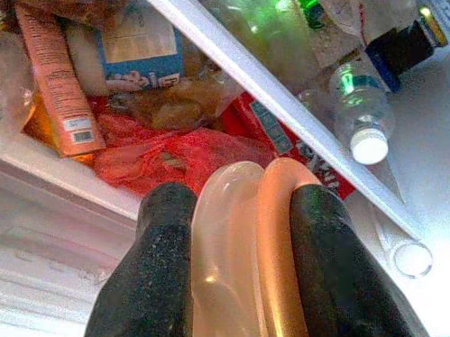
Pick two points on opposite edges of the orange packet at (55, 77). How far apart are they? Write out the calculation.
Real size ≈ 3.5 cm
Edges: (37, 83), (73, 72)
Size in pixels = sqrt((73 - 37)^2 + (83 - 72)^2) = 38 px
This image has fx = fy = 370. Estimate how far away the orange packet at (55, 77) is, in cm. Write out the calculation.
Depth = focal length * real size / size in pixels = 370 * 3.5 / 38 = 34.1 cm
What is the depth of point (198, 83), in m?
0.398
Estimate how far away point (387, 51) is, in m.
0.491
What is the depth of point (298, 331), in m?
0.064
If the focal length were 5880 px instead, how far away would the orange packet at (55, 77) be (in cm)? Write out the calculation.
Depth = focal length * real size / size in pixels = 5880 * 3.5 / 38 = 541.6 cm
